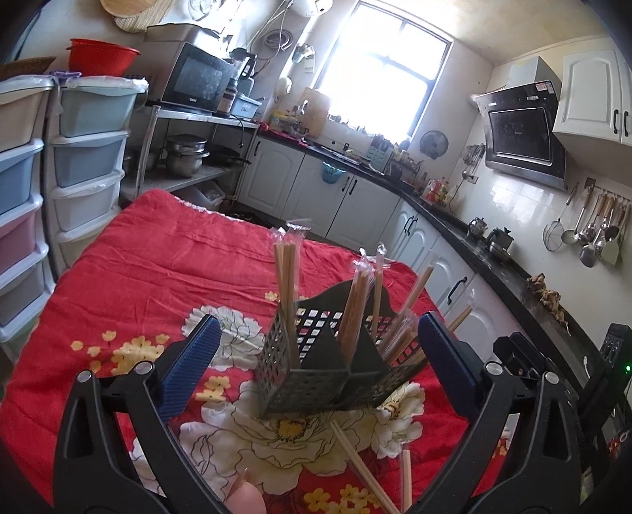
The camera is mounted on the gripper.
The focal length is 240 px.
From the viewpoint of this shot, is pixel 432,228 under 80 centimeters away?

Nope

